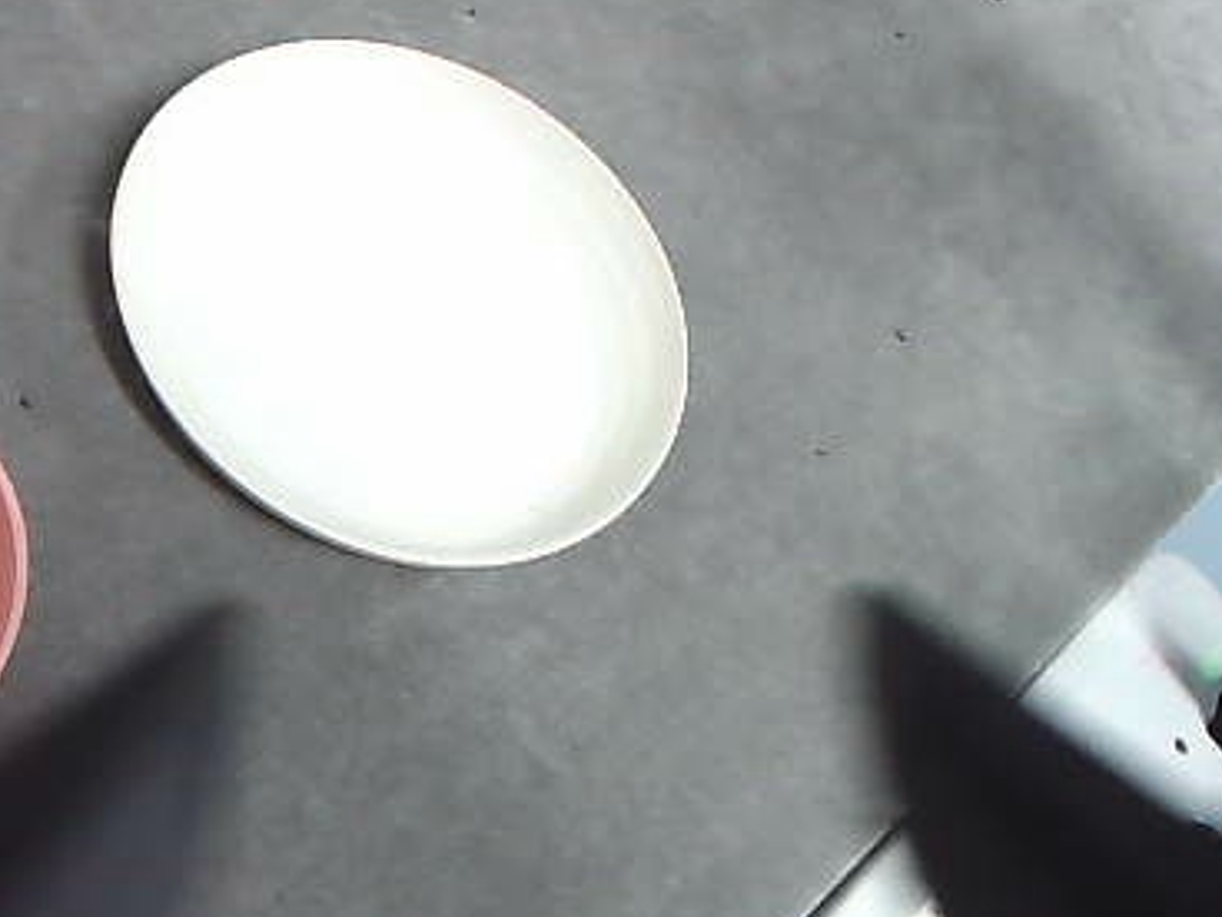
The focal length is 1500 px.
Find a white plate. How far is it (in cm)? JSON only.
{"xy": [400, 297], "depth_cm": 51.0}
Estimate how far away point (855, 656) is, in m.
0.519
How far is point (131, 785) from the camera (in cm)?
9.4
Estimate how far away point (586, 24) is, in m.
0.638
